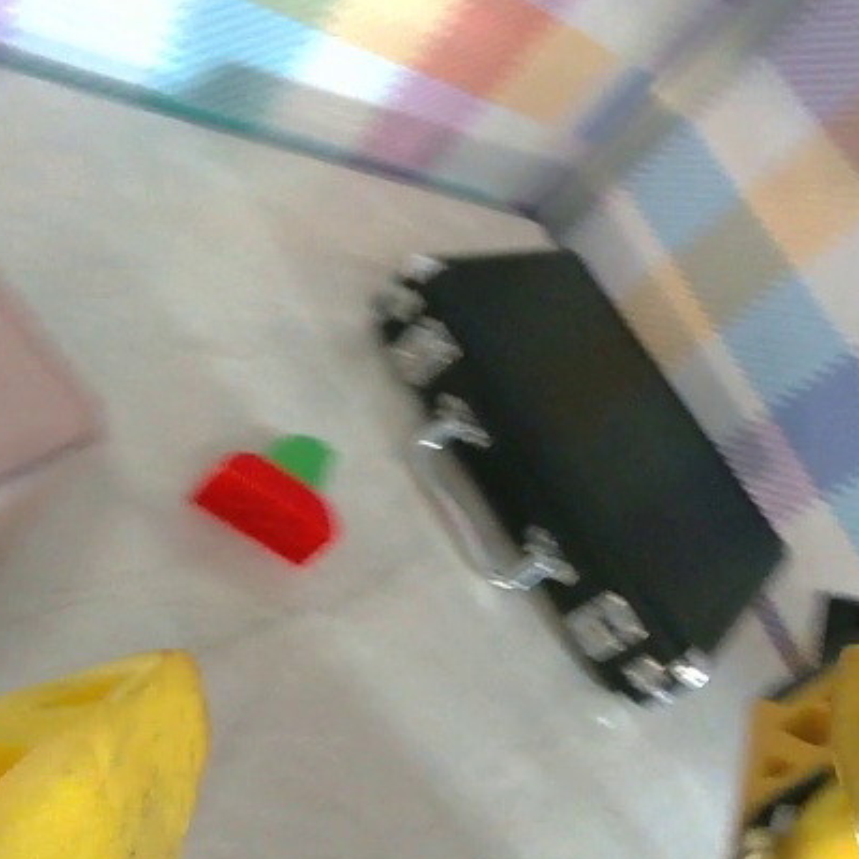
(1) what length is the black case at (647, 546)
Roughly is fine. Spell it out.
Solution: Twenty-nine centimetres
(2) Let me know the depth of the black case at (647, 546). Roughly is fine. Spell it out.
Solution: Fifty centimetres
